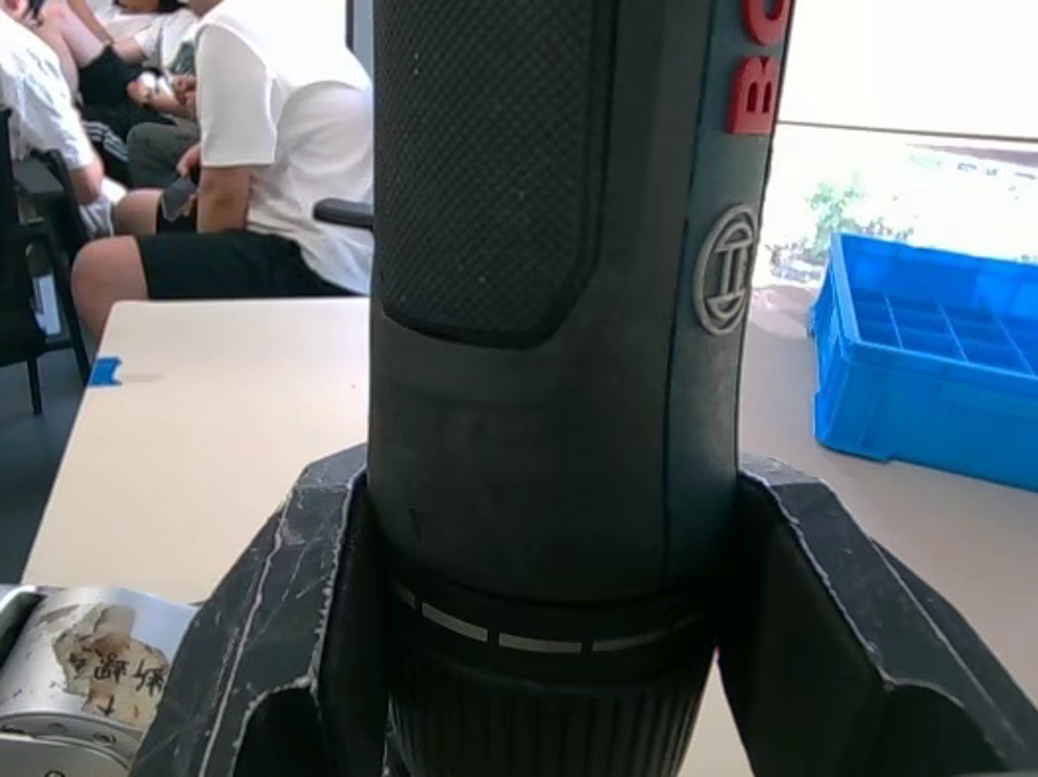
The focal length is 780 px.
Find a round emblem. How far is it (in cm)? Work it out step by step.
Position in the image: (727, 263)
Endpoints: (717, 334), (730, 209)
Span in pixels = sqrt((730 - 717)^2 + (334 - 209)^2) = 126 px
Real span ≈ 1.0 cm
Distance from the camera = focal length * real span / span in pixels = 780 * 1.0 / 126 = 6.2 cm
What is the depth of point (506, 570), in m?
0.07
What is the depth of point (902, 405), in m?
0.49
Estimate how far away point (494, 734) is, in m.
0.08
